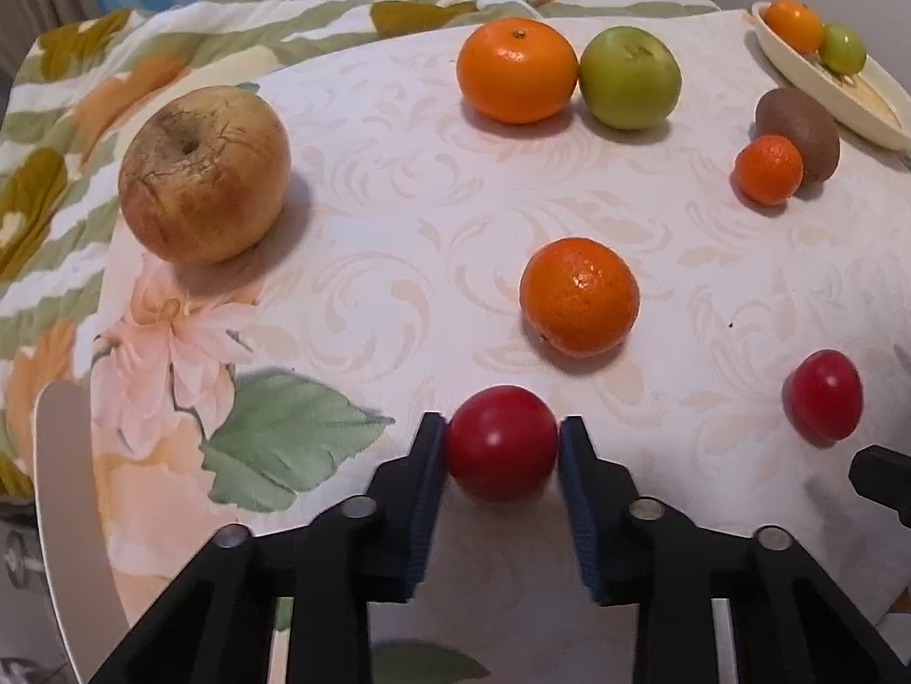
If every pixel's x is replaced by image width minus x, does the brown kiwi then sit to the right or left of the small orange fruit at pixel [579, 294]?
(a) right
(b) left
b
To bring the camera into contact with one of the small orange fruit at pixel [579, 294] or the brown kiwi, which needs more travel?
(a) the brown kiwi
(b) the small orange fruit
a
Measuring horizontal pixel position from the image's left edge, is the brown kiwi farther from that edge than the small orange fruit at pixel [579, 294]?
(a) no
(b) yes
b
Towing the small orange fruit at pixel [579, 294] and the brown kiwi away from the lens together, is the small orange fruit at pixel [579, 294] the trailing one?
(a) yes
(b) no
a
